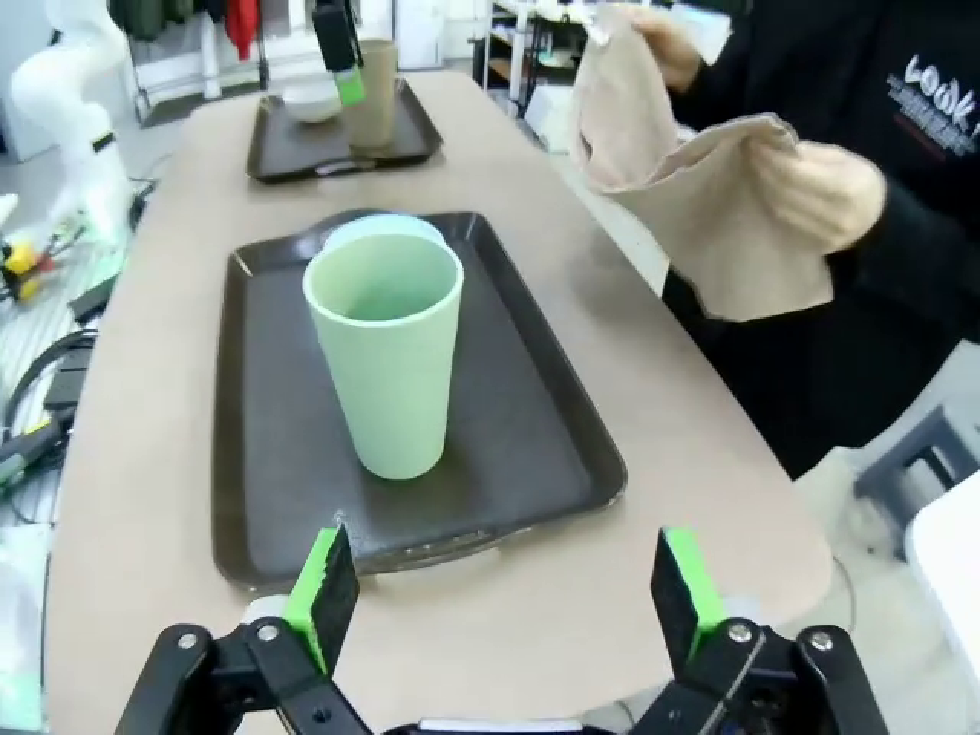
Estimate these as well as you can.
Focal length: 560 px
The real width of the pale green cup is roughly 77 millimeters.
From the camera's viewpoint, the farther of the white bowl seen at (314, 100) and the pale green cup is the white bowl.
